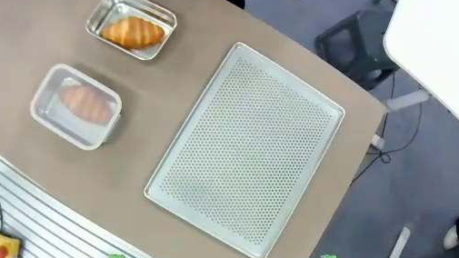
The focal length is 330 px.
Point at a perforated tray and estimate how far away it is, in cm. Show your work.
Pixel: (234, 173)
Endpoints: (201, 229), (293, 76)
Size in pixels = √((293 - 201)² + (229 - 76)²) = 179 px
Actual size ≈ 40.8 cm
Depth = focal length × actual size / size in pixels = 330 × 40.8 / 179 = 75.2 cm
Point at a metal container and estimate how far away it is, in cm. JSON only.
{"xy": [121, 4], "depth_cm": 68.8}
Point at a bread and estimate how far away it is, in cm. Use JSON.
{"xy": [133, 33], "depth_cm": 65.4}
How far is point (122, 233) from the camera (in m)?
0.694
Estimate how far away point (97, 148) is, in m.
0.692
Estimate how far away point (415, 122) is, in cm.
173.7
